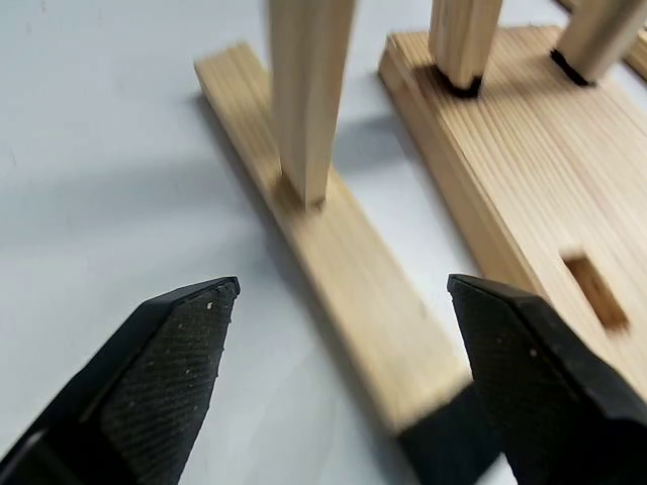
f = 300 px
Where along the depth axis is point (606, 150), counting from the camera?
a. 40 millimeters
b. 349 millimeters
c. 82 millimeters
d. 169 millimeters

d.

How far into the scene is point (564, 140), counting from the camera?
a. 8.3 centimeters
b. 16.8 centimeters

b.

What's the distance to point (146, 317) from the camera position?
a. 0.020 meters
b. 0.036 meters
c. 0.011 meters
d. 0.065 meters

d.

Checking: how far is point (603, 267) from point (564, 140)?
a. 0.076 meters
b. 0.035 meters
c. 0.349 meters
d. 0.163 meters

a.

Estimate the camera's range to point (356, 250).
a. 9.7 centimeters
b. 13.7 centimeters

b.

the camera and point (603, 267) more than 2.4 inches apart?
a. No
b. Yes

b.

